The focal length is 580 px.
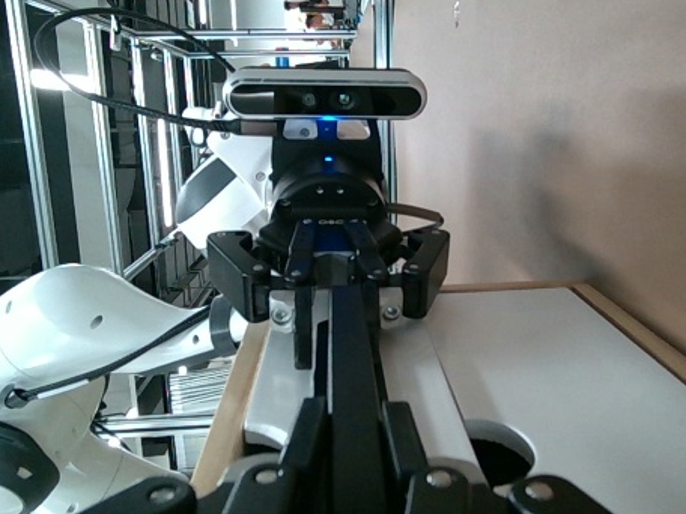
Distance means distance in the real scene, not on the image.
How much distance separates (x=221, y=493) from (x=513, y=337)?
0.571 ft

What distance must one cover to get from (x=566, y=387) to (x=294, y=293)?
0.391 ft

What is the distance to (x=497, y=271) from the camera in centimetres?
56.3

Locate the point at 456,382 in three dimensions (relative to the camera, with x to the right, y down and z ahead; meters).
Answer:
(0.046, 0.050, 0.233)

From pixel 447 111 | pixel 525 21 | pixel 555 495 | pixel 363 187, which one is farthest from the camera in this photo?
pixel 447 111

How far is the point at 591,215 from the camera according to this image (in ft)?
1.116

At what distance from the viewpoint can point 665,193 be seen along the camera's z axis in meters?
0.257

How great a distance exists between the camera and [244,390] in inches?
9.43

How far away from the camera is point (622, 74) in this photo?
294 mm

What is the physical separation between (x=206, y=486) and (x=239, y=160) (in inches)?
10.10

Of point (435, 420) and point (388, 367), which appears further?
point (388, 367)

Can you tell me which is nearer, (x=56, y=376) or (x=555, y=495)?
(x=555, y=495)

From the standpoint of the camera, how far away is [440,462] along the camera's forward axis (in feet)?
0.559

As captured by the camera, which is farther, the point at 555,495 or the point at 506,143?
the point at 506,143

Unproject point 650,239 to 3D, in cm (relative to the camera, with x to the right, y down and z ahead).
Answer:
(15.2, -0.8, 27.3)

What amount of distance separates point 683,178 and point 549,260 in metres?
0.177

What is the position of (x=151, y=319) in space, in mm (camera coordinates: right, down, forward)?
(-161, 52, 513)

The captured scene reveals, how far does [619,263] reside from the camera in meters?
0.308

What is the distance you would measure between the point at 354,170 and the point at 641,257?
0.157 meters

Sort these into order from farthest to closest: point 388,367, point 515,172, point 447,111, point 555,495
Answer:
point 447,111
point 515,172
point 388,367
point 555,495

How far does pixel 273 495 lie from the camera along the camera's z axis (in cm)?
11.7

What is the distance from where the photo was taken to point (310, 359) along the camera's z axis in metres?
0.237

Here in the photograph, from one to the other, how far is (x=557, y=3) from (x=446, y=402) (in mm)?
303
